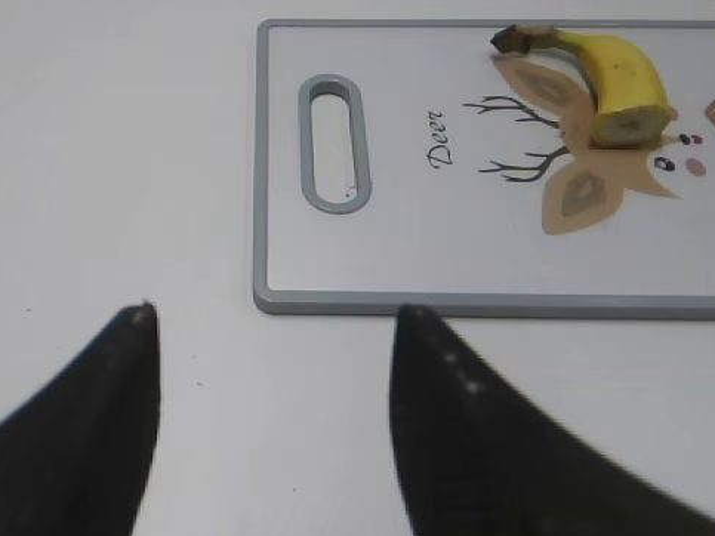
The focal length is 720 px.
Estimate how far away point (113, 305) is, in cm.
37.6
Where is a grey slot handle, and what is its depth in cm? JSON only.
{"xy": [319, 85], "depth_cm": 47.4}
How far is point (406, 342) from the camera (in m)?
0.121
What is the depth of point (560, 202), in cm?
41.2
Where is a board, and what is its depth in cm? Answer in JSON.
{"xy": [475, 210], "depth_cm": 40.8}
